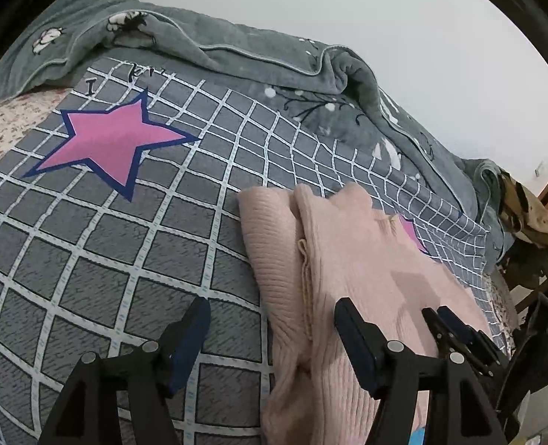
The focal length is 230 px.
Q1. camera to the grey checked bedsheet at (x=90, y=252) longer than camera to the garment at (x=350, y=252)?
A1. No.

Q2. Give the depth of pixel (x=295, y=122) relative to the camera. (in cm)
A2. 35.7 centimetres.

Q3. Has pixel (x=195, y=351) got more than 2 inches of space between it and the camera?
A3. Yes.

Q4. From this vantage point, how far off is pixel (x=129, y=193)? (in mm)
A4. 149 millimetres.

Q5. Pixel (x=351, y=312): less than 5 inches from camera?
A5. Yes.

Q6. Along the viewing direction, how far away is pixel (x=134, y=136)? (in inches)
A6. 7.5 inches.

